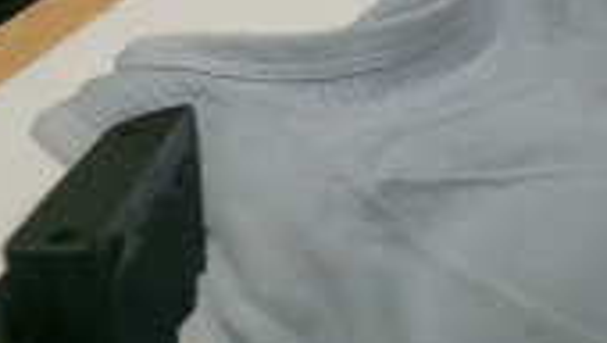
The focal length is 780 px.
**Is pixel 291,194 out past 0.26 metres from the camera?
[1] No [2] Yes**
[1] No

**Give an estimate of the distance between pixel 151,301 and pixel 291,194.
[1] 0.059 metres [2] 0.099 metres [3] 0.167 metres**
[2] 0.099 metres

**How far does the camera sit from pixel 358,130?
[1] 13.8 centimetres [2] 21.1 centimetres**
[2] 21.1 centimetres

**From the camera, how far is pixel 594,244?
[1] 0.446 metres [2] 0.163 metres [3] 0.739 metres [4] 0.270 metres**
[2] 0.163 metres

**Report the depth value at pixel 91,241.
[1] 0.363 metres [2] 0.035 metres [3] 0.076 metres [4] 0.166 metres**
[3] 0.076 metres

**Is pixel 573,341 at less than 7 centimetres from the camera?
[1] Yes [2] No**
[2] No

